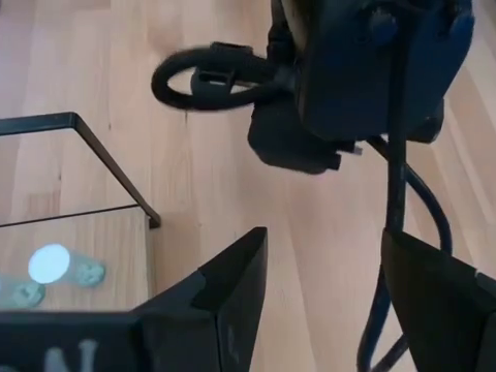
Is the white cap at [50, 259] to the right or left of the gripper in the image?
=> left
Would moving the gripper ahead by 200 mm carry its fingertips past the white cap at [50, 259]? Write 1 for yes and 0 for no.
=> 1
